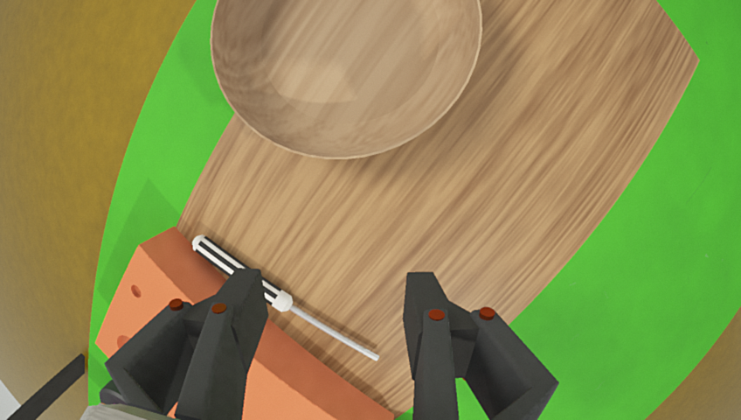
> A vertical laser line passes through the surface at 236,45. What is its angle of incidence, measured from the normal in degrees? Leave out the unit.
56
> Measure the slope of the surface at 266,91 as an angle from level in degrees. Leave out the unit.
39
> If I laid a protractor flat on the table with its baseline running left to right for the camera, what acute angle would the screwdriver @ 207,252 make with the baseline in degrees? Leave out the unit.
33
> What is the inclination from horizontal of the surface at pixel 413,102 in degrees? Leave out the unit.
37
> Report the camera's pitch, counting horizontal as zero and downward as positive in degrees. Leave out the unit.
74
